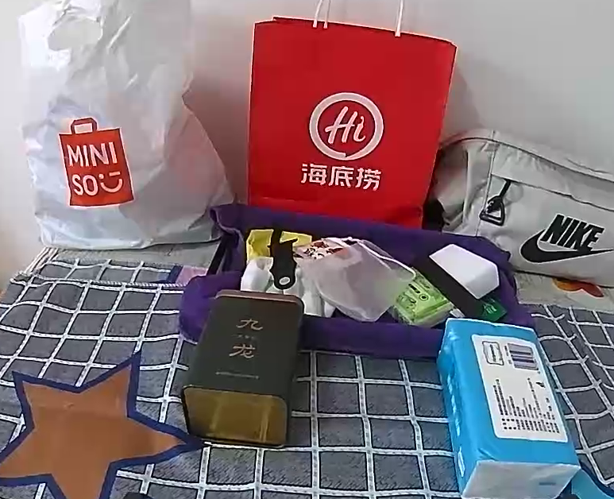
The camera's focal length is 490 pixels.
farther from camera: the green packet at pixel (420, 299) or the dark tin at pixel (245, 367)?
The green packet lies farther out.
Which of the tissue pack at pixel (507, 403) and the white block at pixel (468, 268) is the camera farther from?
I think the white block.
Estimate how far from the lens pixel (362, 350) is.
About 17.9 in from the camera.
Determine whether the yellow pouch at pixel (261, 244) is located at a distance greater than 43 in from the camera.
no
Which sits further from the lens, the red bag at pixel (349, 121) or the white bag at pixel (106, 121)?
It's the red bag.
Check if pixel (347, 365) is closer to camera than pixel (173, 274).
yes
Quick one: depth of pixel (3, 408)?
Estimated at 14.2 in.
